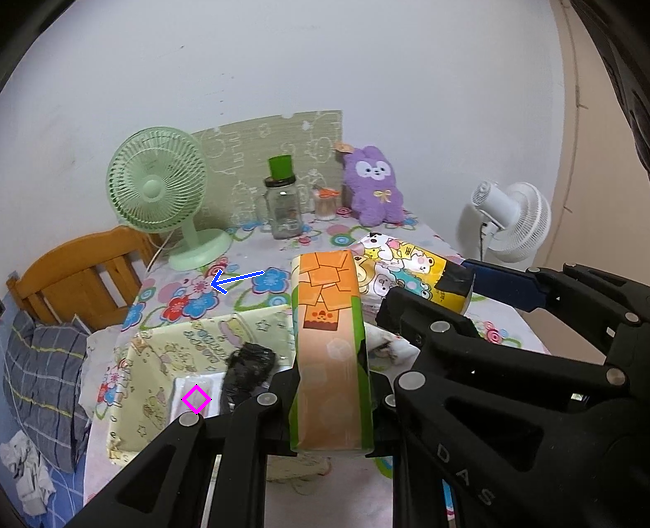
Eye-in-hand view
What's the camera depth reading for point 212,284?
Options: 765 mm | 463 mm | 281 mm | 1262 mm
463 mm
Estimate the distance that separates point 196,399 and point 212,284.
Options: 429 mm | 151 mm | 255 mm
255 mm
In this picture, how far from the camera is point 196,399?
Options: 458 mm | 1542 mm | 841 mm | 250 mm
250 mm
